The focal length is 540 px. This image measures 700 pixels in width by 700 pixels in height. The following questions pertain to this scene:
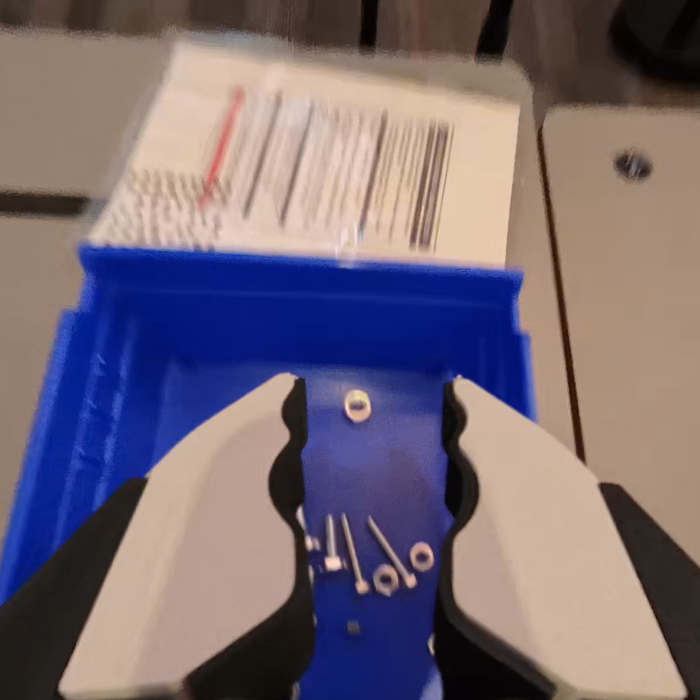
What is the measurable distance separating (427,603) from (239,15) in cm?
169.6

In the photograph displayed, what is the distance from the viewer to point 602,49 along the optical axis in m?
1.58

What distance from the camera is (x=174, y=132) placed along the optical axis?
1.435 ft

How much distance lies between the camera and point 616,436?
0.36 m

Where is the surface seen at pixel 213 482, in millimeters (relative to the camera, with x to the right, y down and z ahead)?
(-23, 23, 90)

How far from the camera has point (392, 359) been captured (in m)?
0.34

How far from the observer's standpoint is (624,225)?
0.45 meters

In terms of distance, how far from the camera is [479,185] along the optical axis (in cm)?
42.3

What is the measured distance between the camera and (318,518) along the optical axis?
30.6 cm

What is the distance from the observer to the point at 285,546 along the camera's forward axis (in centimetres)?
7.7

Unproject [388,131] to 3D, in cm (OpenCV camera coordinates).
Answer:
(3.2, -16.2, 44.3)

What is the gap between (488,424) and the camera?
0.10 metres

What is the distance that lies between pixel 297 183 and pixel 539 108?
1270mm

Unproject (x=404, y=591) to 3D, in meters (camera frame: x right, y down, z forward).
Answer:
(0.032, 0.140, 0.289)

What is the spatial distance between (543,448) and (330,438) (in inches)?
9.41
